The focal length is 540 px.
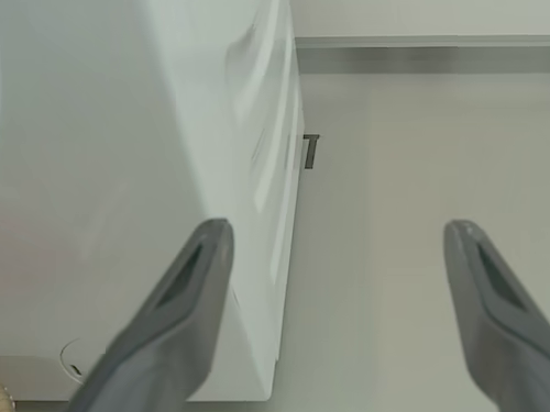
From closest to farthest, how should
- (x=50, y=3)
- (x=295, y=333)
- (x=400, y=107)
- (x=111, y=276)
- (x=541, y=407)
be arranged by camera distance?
(x=541, y=407), (x=50, y=3), (x=111, y=276), (x=295, y=333), (x=400, y=107)

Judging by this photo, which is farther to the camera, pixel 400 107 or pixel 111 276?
pixel 400 107

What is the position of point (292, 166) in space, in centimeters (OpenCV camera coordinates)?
(2.0, -4.6, 62.7)

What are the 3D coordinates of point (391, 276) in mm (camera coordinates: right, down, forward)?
(126, 76, 587)

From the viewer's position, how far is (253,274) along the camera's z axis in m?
0.41

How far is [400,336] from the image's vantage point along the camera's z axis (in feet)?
1.75

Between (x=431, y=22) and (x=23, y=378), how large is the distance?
2.279 feet

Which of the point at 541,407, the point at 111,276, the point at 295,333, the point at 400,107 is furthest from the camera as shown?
the point at 400,107

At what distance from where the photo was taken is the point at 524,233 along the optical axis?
2.002 feet

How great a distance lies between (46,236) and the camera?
1.084ft

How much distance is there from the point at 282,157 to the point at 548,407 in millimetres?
497

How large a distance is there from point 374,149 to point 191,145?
1.669 feet

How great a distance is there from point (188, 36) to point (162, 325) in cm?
21.0

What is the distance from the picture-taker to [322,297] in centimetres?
57.7

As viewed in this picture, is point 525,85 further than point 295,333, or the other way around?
point 525,85

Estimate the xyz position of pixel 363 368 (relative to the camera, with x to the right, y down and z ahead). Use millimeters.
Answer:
(83, 152, 512)

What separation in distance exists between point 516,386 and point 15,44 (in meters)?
0.24

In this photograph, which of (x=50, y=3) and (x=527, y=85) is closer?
(x=50, y=3)

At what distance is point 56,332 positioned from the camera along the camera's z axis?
15.97 inches

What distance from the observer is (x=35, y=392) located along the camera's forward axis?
0.48 meters

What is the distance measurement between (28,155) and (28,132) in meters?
0.02

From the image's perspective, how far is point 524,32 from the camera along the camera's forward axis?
0.79 metres

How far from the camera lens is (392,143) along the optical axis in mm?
757
